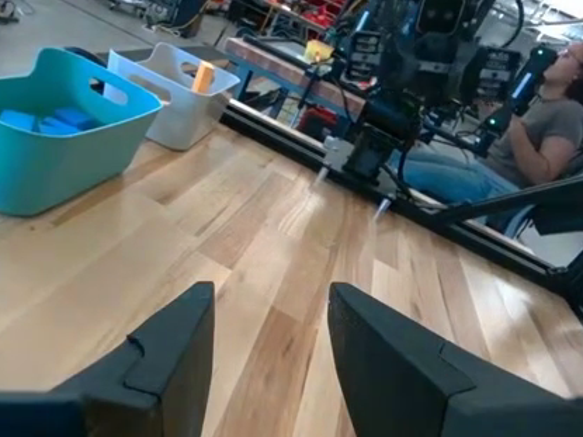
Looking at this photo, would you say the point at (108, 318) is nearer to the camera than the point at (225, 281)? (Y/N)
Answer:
Y
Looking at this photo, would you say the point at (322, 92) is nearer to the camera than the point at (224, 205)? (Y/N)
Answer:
N
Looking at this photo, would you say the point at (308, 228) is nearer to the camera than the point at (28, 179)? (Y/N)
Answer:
N
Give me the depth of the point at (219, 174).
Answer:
It's 0.559 m away.
